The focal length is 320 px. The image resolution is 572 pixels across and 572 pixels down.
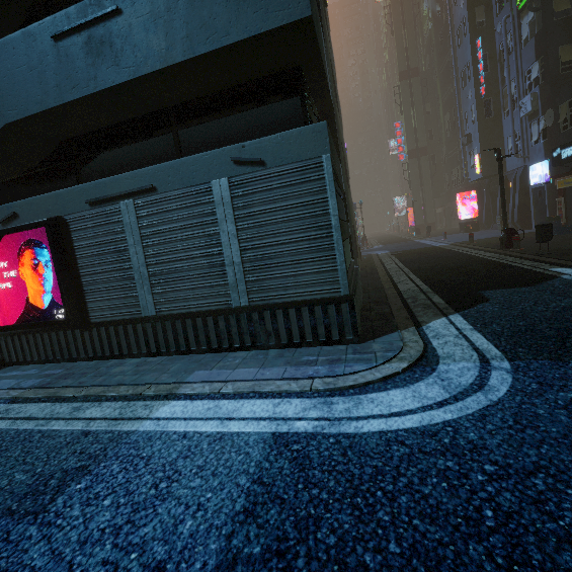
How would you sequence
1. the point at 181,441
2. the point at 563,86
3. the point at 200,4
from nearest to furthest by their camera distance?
1. the point at 181,441
2. the point at 200,4
3. the point at 563,86

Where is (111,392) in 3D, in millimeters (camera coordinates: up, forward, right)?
(-1612, 4866, -2660)

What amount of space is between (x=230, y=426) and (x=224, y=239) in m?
3.07

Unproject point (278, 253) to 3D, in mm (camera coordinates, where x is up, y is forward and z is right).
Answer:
(541, 5317, -129)

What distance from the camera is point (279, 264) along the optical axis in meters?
5.35

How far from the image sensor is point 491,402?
331 cm

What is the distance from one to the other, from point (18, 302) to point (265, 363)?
19.3ft

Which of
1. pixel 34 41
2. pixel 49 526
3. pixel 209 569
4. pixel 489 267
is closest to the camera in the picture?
pixel 209 569

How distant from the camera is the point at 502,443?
8.94 feet

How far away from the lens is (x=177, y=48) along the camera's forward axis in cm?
514

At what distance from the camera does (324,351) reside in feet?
17.0

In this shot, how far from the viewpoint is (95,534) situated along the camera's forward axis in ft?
7.73

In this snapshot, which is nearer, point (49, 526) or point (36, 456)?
point (49, 526)

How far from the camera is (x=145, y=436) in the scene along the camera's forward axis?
11.6 feet

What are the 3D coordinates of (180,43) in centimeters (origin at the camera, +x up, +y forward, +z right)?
(400, 511, -174)

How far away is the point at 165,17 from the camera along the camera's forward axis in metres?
5.09

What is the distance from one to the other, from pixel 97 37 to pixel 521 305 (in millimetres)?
9026

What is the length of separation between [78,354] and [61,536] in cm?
507

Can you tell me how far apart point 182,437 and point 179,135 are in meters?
6.03

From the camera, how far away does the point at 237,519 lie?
2.32 meters

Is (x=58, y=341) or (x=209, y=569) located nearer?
(x=209, y=569)

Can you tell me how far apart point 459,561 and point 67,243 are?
23.8ft

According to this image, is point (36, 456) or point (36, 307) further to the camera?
point (36, 307)
